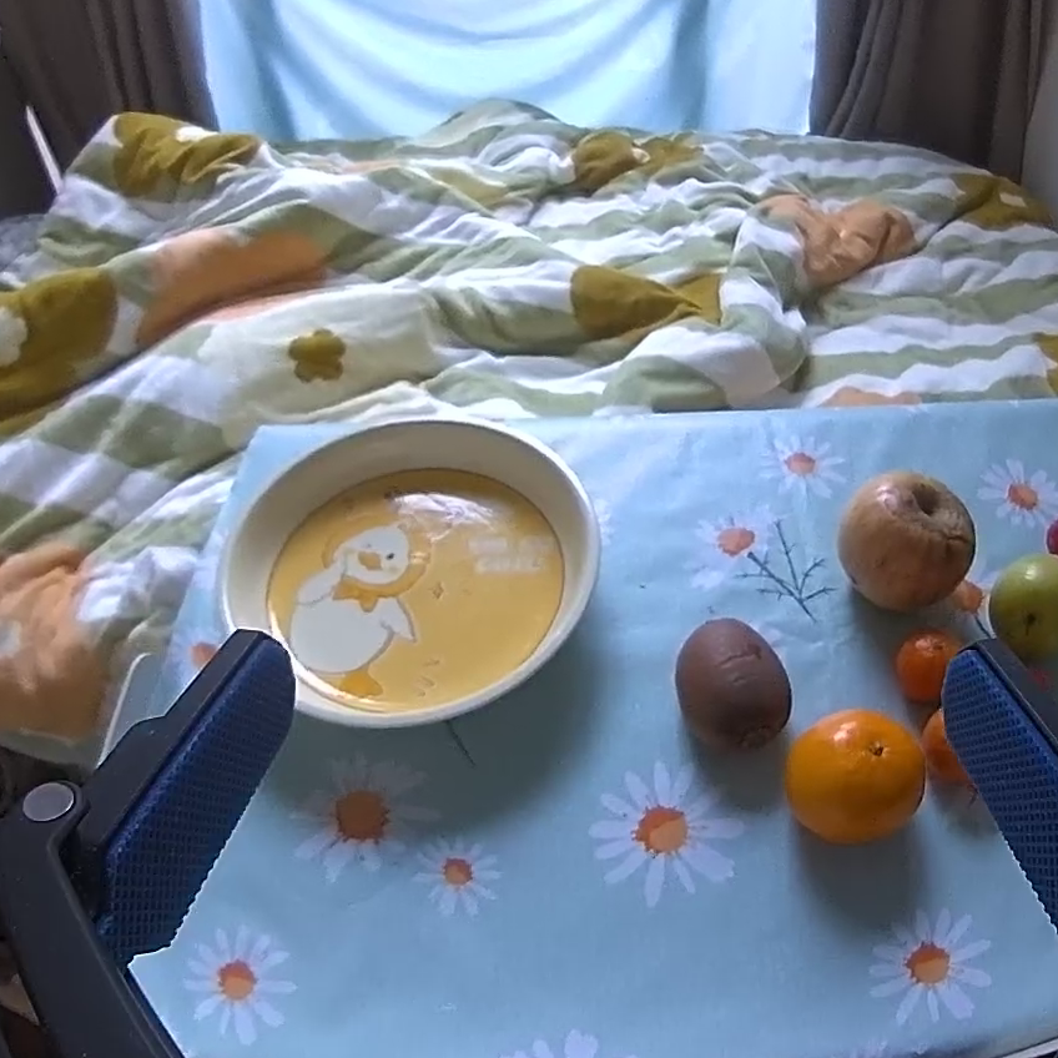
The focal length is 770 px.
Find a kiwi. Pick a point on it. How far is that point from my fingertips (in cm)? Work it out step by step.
Where the fingertips would meet: pixel (620, 619), depth ~ 13.1 cm
Kiwi: pixel (735, 694), depth ~ 30.8 cm
Forward = object depth - fingertip depth = 30.8 - 13.1 = 17.7 cm
Right of the fingertips ~ 4.8 cm
Down from the fingertips ~ 8.2 cm
Total distance = sqrt(forward**2 + right**2 + down**2) = sqrt(17.7**2 + 4.8**2 + 8.2**2) = 20.1 cm
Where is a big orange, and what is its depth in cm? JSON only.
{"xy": [852, 767], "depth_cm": 26.5}
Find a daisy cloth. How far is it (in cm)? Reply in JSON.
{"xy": [548, 908], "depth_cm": 26.4}
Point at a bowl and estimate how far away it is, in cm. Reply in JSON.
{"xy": [505, 458], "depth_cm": 43.1}
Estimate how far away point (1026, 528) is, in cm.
41.4
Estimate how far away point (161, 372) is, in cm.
74.3
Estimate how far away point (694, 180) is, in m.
1.158
